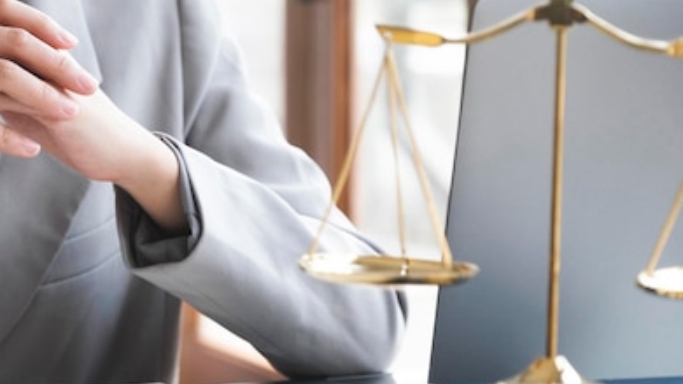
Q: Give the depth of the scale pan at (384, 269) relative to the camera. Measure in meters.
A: 1.37 metres
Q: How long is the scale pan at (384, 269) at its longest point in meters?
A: 0.10 metres
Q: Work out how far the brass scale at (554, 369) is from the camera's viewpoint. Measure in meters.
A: 1.34 metres
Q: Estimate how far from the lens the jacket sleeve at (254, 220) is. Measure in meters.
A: 1.80 metres
